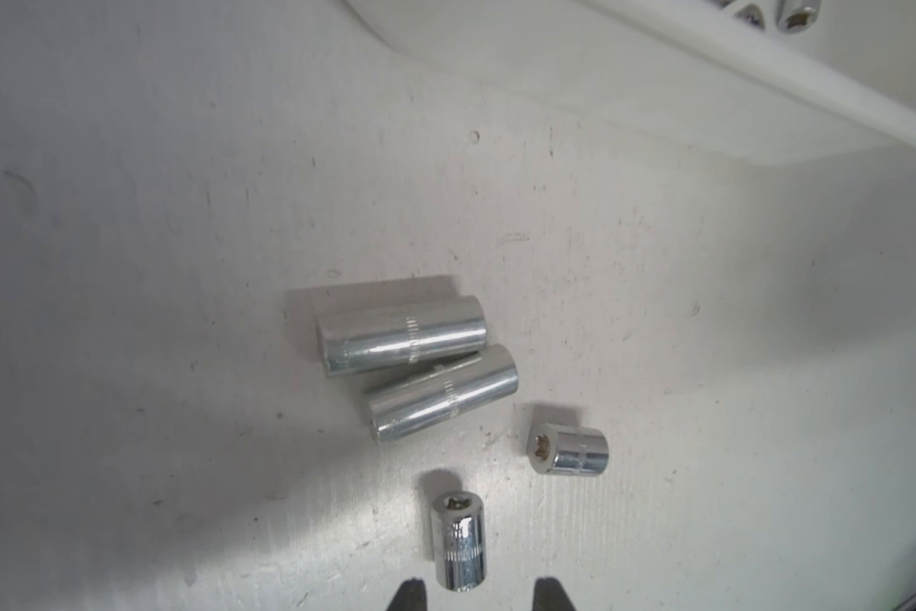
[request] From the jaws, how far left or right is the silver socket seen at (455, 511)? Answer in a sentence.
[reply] To line the gripper up with the silver socket seen at (455, 511), it needs to move 0.001 metres right.
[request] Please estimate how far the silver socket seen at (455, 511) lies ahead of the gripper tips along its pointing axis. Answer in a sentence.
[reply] The approach depth from the fingertips to the silver socket seen at (455, 511) is about 0.036 metres.
